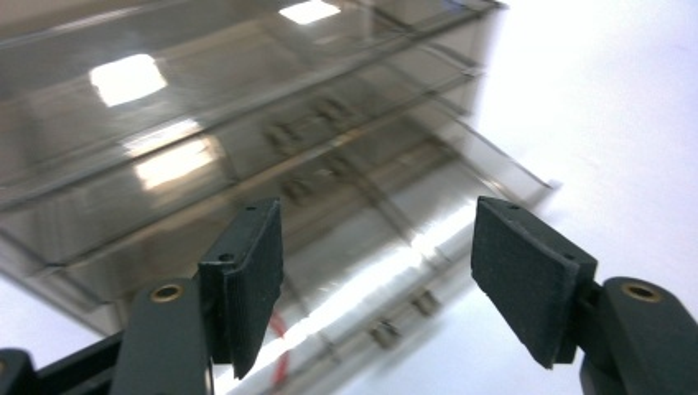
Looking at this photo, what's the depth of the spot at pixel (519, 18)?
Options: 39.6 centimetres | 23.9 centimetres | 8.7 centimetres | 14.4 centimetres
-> 39.6 centimetres
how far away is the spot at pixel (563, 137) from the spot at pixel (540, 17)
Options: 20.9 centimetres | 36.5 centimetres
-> 20.9 centimetres
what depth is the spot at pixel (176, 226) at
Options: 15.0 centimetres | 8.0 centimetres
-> 15.0 centimetres
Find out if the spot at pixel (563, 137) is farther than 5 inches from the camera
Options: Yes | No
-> Yes
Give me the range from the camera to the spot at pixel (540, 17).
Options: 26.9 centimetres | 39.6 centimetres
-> 39.6 centimetres
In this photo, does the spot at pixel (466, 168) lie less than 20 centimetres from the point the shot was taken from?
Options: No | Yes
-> No
